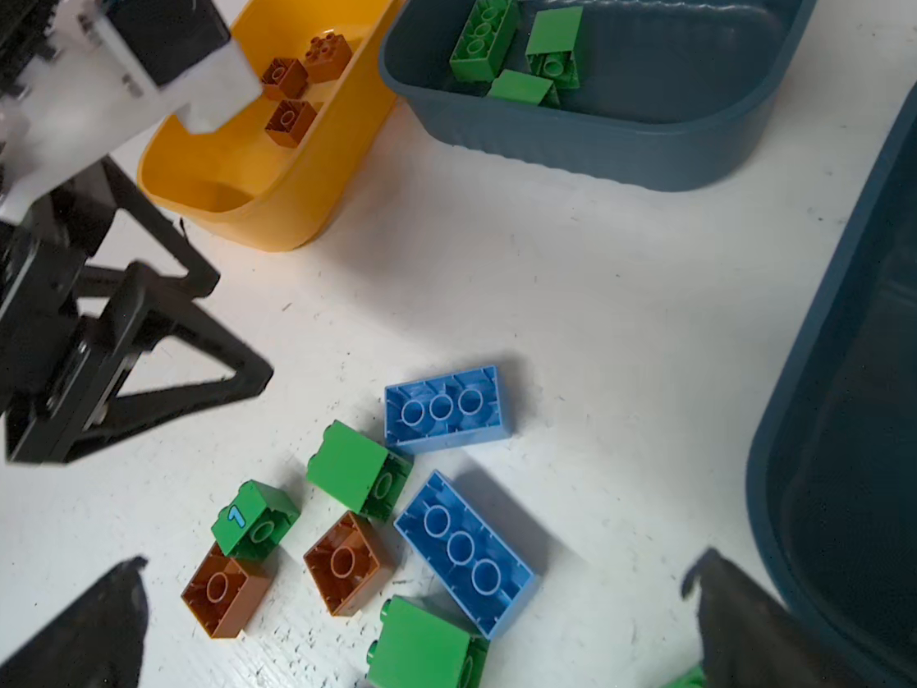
Sweeping your eyes across the image from left to right, which do you reach first, the green lego at (x=423, y=657) or the green brick at (x=254, y=523)?
=> the green brick
After a 90-degree counterclockwise rotation of the image, is the green lego at (x=423, y=657) positioned below or above the green brick at (x=254, y=523)?
=> above
If the image is covered over from the top downward, is the green lego at (x=423, y=657) hidden before the green brick at (x=254, y=523)?
=> no
If a scanner read this picture from top to bottom, which of the green lego at (x=423, y=657) or the green brick at (x=254, y=523) would get scanned first?
=> the green brick
